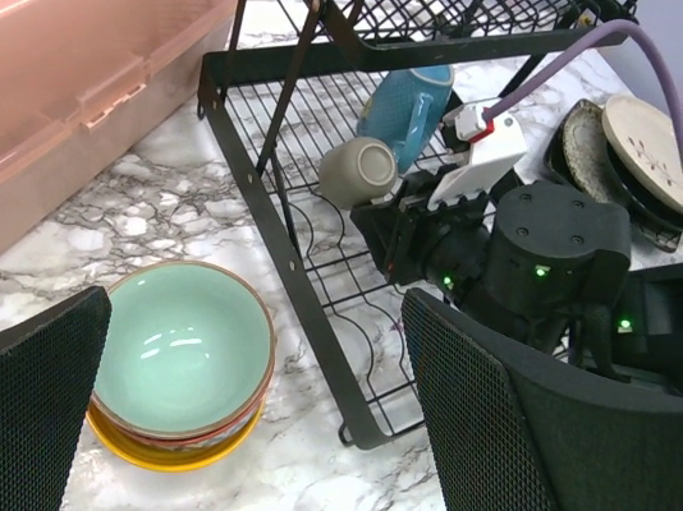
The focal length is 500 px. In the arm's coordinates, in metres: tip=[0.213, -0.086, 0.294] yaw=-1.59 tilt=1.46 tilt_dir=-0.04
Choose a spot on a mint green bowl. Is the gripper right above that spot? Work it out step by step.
Mint green bowl: at (187, 360)
Spot straight below the gripper: (206, 423)
Gap right in the picture ≈ -0.014 m
Gap up in the picture ≈ 0.048 m
Picture right, in the arm's axes = (cos(yaw), sin(yaw)) = (cos(-1.59), sin(-1.59)) = (-0.019, -1.000)
Picture up, in the arm's axes = (-sin(yaw), cos(yaw)) = (1.000, -0.019)
Move = gap right × picture right + gap up × picture up = -0.014 × (-0.019, -1.000) + 0.048 × (1.000, -0.019) = (0.048, 0.013) m
Goal = tip + move = (0.213, -0.086) + (0.048, 0.013) = (0.261, -0.073) m
Length of the move = √(0.048² + 0.013²) = 0.050 m
Lined up (within 0.02 m)? 0.050 ≥ 0.02, so no
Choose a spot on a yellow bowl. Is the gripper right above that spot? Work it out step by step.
Yellow bowl: at (161, 460)
Spot straight below the gripper: (206, 423)
Gap right in the picture ≈ -0.023 m
Gap up in the picture ≈ -0.014 m
Picture right, in the arm's axes = (cos(yaw), sin(yaw)) = (cos(-1.59), sin(-1.59)) = (-0.019, -1.000)
Picture up, in the arm's axes = (-sin(yaw), cos(yaw)) = (1.000, -0.019)
Move = gap right × picture right + gap up × picture up = -0.023 × (-0.019, -1.000) + (-0.014) × (1.000, -0.019) = (-0.014, 0.023) m
Goal = tip + move = (0.213, -0.086) + (-0.014, 0.023) = (0.199, -0.063) m
Length of the move = √((-0.014)² + 0.023²) = 0.027 m
Lined up (within 0.02 m)? 0.027 ≥ 0.02, so no
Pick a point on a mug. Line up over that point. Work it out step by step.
Mug: at (357, 171)
Spot straight below the gripper: (206, 423)
Gap right in the picture ≈ 0.119 m
Gap up in the picture ≈ 0.228 m
Picture right, in the arm's axes = (cos(yaw), sin(yaw)) = (cos(-1.59), sin(-1.59)) = (-0.019, -1.000)
Picture up, in the arm's axes = (-sin(yaw), cos(yaw)) = (1.000, -0.019)
Move = gap right × picture right + gap up × picture up = 0.119 × (-0.019, -1.000) + 0.228 × (1.000, -0.019) = (0.226, -0.123) m
Goal = tip + move = (0.213, -0.086) + (0.226, -0.123) = (0.439, -0.209) m
Length of the move = √(0.226² + (-0.123)²) = 0.257 m
Lined up before moving (within 0.02 m)? 0.257 ≥ 0.02, so no
